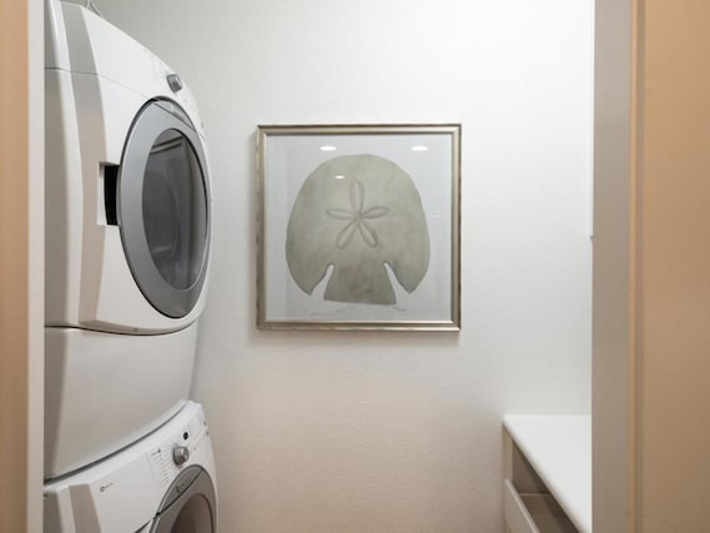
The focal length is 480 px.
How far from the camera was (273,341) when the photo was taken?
1.72m

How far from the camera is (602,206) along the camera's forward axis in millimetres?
583

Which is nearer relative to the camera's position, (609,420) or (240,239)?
(609,420)

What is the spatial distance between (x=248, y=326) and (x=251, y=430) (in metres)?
0.37

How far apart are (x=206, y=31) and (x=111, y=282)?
1.14 m

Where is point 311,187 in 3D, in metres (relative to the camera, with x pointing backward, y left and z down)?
(-1.71, 0.16, -0.28)

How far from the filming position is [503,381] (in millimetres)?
1692

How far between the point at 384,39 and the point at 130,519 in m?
1.60

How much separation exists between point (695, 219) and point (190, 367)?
51.7 inches

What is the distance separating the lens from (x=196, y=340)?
1.57 metres

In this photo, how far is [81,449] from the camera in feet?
3.12

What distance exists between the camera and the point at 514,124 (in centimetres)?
167

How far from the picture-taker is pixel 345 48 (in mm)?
1691

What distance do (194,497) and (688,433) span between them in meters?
1.25

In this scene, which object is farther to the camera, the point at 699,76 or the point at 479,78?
the point at 479,78

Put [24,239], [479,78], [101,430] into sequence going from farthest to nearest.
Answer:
1. [479,78]
2. [101,430]
3. [24,239]

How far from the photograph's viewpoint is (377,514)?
1696 millimetres

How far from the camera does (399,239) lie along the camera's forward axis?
1697mm

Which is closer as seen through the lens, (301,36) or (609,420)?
(609,420)

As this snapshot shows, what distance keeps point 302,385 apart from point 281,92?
1.04 m

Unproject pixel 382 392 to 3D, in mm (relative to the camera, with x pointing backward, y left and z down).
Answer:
(-1700, -98, 448)

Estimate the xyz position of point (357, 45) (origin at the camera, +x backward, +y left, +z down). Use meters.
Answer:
(-1.69, -0.01, -0.78)

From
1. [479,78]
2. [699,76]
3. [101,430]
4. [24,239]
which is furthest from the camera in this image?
[479,78]
